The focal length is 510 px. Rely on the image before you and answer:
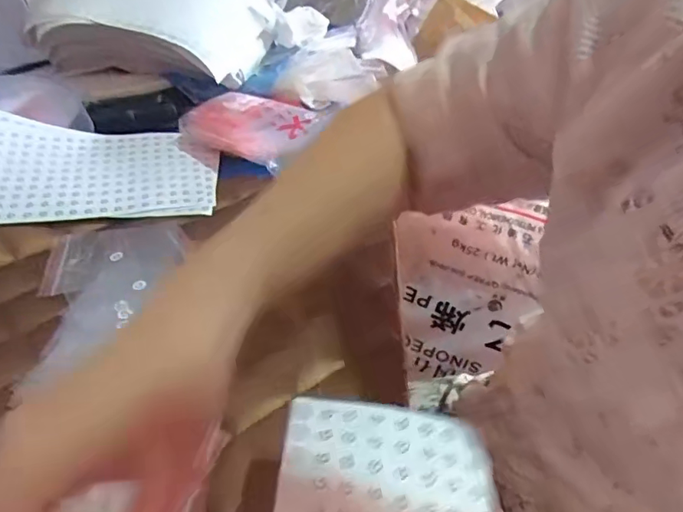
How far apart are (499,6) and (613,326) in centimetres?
140.0

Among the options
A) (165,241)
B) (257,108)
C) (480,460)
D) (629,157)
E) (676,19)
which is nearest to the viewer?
(676,19)

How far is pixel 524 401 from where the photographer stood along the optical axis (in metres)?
0.34

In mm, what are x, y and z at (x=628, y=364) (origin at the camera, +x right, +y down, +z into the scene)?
(117, 44, 213)

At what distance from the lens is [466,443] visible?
24.2 cm

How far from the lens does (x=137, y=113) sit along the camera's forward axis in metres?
0.57

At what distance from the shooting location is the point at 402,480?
0.22 metres

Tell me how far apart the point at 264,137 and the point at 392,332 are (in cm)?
22.4

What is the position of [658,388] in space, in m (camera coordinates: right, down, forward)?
(0.123, 0.052, 0.204)

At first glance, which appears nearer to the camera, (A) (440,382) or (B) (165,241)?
(B) (165,241)

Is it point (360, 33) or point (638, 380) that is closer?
point (638, 380)

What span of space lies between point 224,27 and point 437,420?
603mm

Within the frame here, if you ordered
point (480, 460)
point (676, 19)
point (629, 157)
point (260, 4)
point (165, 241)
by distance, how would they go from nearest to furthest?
point (676, 19) < point (629, 157) < point (480, 460) < point (165, 241) < point (260, 4)

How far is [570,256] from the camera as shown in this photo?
229mm

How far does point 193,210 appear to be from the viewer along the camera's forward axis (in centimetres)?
44.2

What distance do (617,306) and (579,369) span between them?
43 mm

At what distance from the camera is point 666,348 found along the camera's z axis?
0.20 metres

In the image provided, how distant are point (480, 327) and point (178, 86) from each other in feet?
1.56

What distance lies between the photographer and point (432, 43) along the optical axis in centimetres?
121.5

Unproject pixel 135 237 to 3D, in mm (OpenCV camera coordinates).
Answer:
(-171, -16, 416)

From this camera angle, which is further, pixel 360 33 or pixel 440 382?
pixel 360 33

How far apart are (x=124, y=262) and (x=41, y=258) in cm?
7.3

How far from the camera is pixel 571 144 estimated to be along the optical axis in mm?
210
